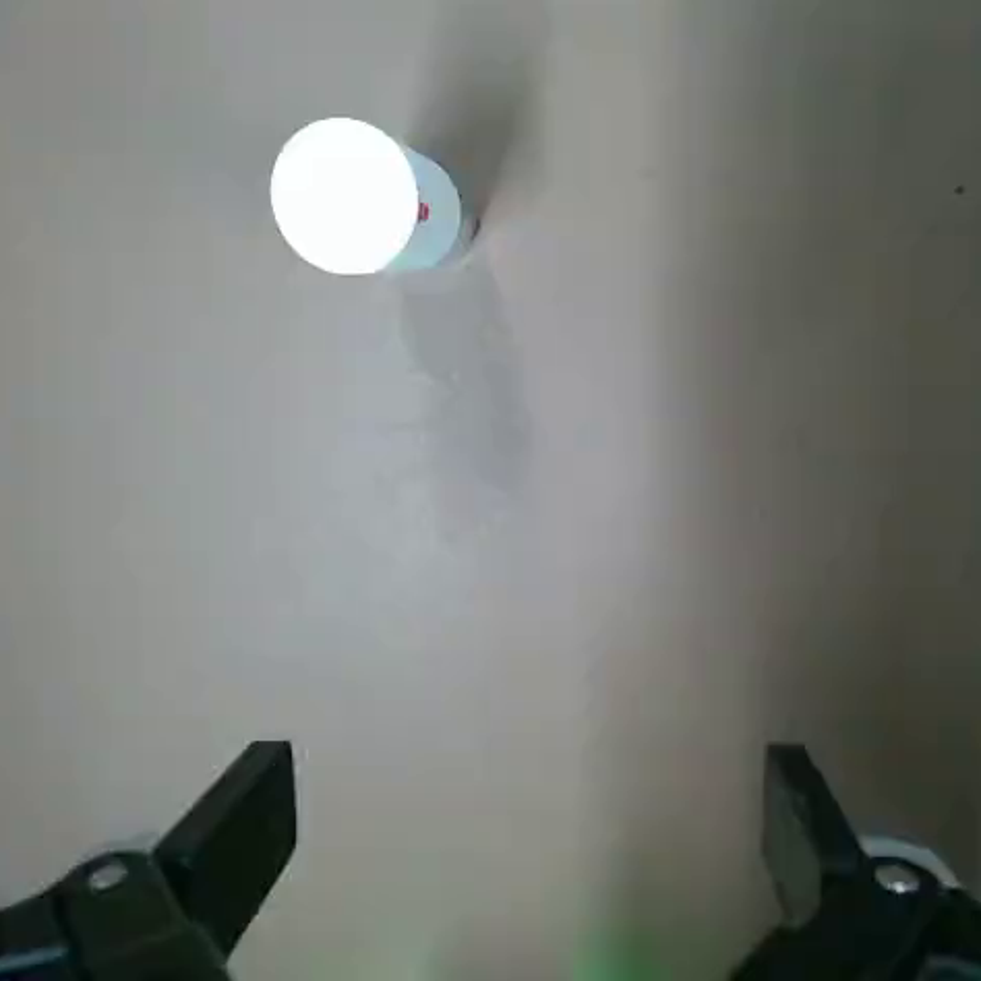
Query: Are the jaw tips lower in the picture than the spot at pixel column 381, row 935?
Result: Nope.
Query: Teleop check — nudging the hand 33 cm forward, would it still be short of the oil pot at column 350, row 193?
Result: Nope.
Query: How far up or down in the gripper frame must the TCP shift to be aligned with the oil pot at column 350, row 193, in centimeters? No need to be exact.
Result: Around 15 cm up, I think.
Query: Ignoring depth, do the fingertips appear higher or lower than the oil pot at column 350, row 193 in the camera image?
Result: In the camera image, the fingertips appear lower than the oil pot at column 350, row 193.
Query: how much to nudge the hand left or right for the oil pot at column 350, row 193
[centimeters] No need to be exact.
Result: 8 cm left or so.
